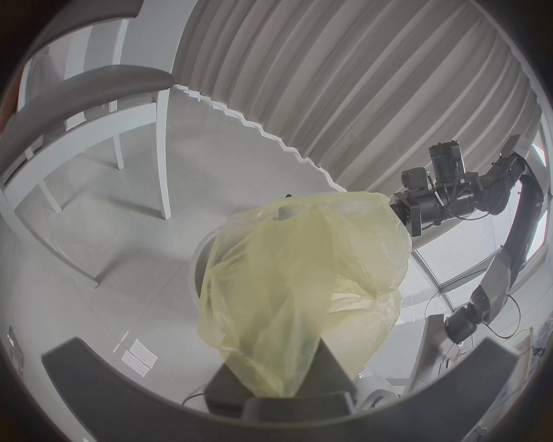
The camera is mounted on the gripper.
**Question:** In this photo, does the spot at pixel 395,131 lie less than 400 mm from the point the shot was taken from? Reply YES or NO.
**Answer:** NO

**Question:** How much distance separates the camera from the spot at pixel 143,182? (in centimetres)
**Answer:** Depth: 48.4 cm.

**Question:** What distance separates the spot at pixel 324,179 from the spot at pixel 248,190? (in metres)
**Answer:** My estimate is 0.770 m.

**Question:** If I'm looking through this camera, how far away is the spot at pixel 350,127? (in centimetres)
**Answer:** 95.0 cm or so.

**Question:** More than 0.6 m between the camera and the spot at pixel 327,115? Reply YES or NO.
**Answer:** YES

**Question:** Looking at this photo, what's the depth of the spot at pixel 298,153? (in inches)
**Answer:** Maybe 49.5 in.

